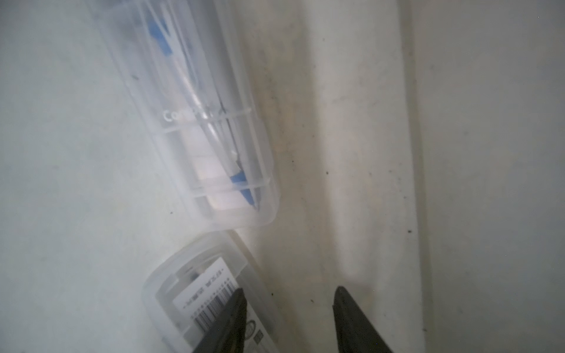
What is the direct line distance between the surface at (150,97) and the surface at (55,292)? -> Roughly 0.074 m.
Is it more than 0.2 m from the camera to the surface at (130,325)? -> No.
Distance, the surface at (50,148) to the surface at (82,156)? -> Roughly 0.008 m.
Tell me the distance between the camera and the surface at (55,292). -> Roughly 0.068 m.
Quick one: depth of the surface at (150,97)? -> Roughly 0.082 m.
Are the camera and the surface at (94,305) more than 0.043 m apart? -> Yes.
